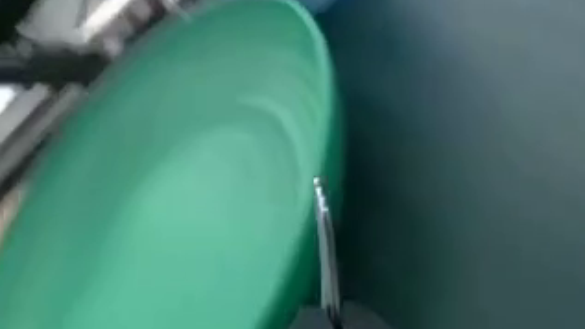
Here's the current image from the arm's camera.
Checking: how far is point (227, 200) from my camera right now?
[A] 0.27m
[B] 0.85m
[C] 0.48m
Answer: A
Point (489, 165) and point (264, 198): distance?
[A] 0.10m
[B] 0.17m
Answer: A
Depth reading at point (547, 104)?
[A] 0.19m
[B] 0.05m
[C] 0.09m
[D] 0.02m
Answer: A
